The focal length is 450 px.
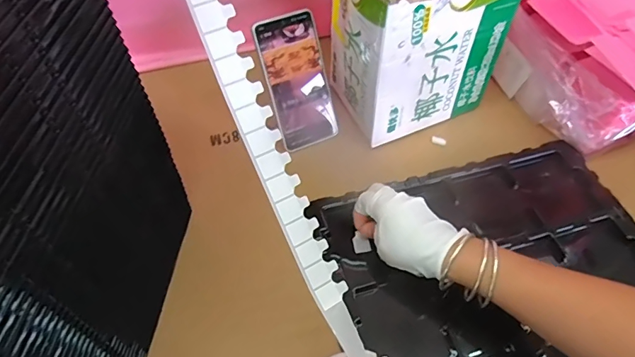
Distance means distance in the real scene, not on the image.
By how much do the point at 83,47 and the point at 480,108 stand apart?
0.502 meters

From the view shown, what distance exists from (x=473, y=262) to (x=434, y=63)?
0.772 ft

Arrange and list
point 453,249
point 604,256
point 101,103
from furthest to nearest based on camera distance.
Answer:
point 604,256 → point 453,249 → point 101,103

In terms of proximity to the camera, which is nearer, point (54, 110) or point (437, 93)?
point (54, 110)

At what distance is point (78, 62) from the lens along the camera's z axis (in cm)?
29.5

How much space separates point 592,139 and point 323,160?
342 millimetres

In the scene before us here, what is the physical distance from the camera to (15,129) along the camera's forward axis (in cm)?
24.6

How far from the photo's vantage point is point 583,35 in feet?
1.664

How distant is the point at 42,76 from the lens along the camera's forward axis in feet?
0.855

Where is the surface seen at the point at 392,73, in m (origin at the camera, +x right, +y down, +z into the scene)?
(0.084, -0.117, 0.497)

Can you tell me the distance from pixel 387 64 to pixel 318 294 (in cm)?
25.9

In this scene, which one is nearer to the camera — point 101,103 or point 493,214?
point 101,103

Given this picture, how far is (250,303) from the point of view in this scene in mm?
489

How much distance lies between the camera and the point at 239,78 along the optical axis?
0.351 m

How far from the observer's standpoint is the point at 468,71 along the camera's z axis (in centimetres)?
55.9

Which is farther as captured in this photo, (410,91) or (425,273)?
(410,91)

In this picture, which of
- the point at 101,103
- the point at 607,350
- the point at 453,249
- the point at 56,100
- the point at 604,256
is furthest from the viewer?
the point at 604,256

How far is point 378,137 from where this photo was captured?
0.574m

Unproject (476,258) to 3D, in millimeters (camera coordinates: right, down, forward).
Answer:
(152, 76, 422)

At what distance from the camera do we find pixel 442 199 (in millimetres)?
547

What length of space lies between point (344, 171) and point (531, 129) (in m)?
0.268

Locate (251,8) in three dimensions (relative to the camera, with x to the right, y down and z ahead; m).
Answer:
(-0.090, -0.233, 0.614)

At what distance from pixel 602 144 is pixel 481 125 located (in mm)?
148
